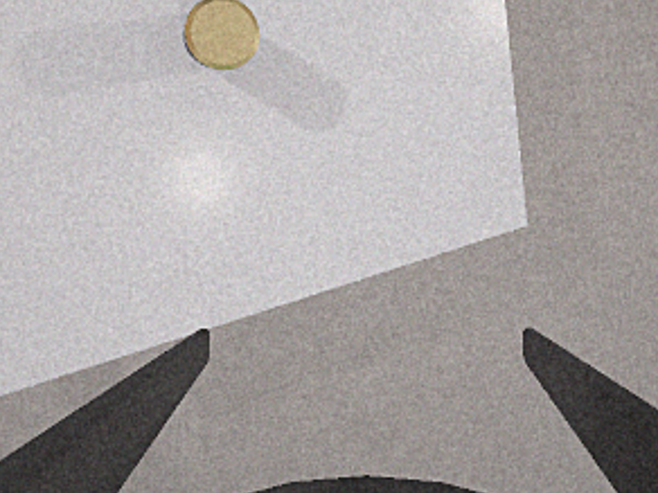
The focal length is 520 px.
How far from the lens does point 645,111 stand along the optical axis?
65.02 inches

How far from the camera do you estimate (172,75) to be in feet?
1.594

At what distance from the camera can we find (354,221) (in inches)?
23.14

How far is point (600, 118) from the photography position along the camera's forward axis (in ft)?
5.291

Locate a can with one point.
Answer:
(221,32)

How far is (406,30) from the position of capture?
527 millimetres

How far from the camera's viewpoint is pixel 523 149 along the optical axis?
62.05 inches

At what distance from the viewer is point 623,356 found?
6.526 ft
